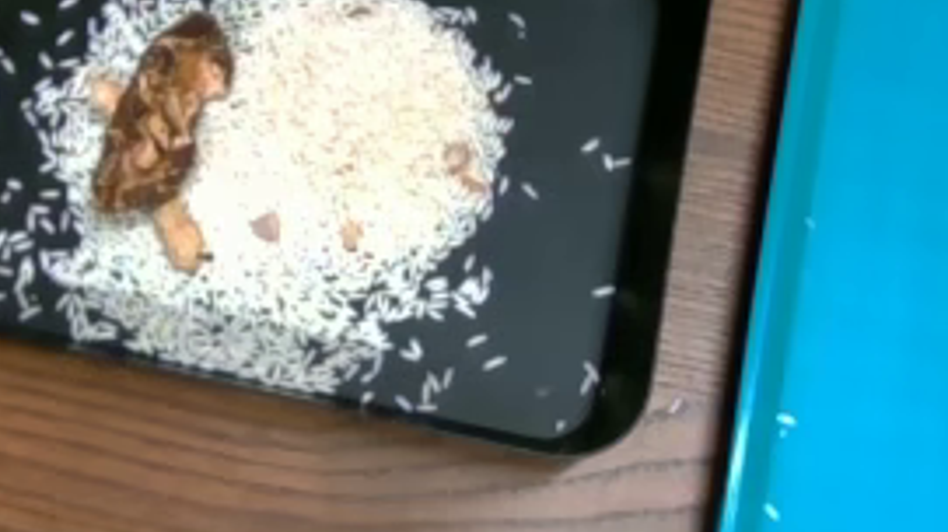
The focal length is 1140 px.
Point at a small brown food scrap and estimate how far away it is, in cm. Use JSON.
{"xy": [187, 71], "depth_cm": 36.7}
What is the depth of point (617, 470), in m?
0.345
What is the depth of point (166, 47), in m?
0.370
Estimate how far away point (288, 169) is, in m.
0.371
